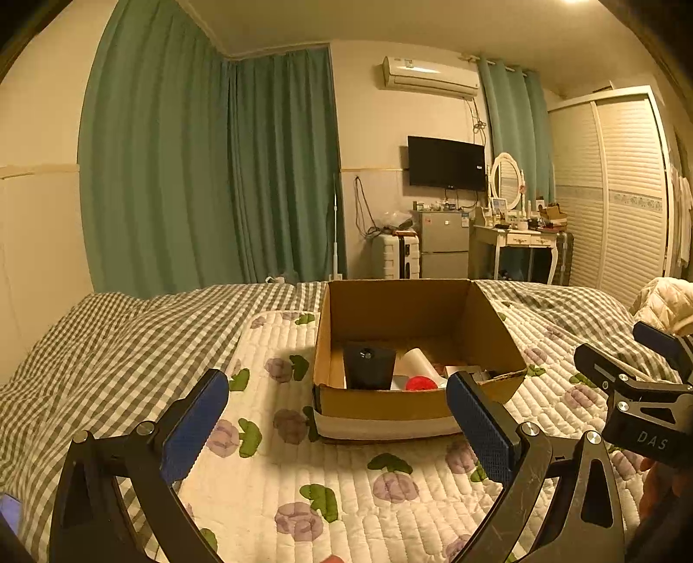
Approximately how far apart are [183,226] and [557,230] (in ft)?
9.233

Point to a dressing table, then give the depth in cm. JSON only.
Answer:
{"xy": [515, 243], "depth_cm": 171.7}

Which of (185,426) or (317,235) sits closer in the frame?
(185,426)

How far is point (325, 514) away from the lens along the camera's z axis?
18.2 cm

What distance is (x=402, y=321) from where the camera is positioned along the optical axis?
40.2cm

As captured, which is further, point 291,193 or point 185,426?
point 291,193

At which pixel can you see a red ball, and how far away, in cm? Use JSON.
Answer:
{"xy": [421, 383], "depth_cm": 25.1}

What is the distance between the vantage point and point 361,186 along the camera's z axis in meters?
2.053

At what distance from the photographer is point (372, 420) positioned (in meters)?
0.235

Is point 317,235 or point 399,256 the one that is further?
point 317,235

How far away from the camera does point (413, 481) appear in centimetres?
21.6

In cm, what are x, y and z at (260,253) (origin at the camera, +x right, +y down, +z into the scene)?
(-65.7, -37.6, 223.5)

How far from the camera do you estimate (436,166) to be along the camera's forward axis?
1.926 m

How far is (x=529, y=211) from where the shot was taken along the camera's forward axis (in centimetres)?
193.3

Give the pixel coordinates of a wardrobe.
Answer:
[623, 190]

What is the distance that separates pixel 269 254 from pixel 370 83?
178.9cm

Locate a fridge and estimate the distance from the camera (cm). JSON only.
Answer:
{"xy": [442, 243], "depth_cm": 181.8}

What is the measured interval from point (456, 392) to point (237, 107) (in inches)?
101.91

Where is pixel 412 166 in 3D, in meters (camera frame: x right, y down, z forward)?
(0.627, -1.059, 1.938)

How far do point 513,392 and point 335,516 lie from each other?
8.47 inches

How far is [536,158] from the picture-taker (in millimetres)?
1816

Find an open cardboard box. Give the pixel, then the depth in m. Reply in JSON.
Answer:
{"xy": [402, 312], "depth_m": 0.394}
